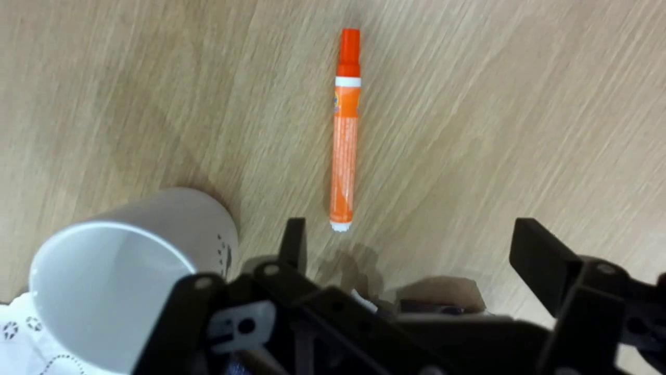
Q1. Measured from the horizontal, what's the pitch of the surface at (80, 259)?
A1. 83 deg.

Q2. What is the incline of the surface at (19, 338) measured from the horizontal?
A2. 9 deg.

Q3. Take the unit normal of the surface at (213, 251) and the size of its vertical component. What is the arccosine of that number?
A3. 83 deg.

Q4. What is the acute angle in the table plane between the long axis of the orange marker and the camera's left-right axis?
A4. 87 deg.

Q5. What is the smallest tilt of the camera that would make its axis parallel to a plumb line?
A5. 17 deg.

